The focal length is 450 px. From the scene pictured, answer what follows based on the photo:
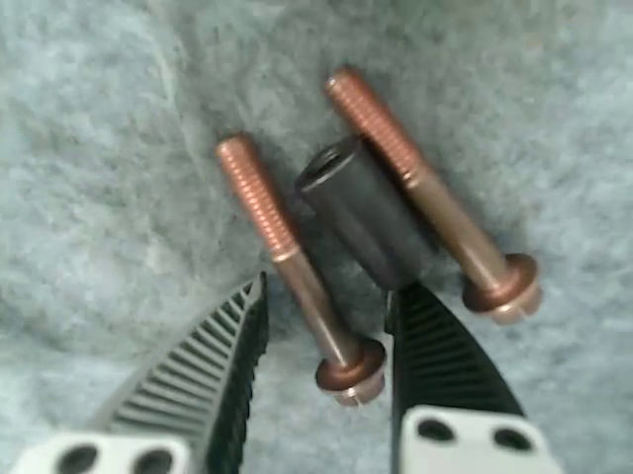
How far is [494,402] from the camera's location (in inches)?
3.21

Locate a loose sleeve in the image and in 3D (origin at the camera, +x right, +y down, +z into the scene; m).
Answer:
[366, 213], at (0.013, -0.005, 0.098)

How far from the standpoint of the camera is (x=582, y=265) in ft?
0.395

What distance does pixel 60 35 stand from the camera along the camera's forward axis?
0.322 feet

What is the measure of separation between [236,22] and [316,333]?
74 mm

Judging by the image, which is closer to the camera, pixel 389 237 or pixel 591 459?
pixel 389 237

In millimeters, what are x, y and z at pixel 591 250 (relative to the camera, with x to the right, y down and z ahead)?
(75, 4, 118)

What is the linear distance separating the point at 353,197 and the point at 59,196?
0.240ft

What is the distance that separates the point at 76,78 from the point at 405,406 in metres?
0.098

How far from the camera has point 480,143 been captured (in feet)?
0.353

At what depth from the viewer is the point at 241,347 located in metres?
0.100

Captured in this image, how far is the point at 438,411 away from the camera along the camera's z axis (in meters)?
0.076

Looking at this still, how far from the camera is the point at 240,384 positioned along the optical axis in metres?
0.099

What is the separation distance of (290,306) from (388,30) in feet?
0.238

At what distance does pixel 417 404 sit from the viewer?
8.2 centimetres

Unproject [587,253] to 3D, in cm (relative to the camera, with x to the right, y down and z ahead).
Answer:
(7.4, 0.5, 11.9)

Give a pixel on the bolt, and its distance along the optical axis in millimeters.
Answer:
(296, 262), 108 millimeters
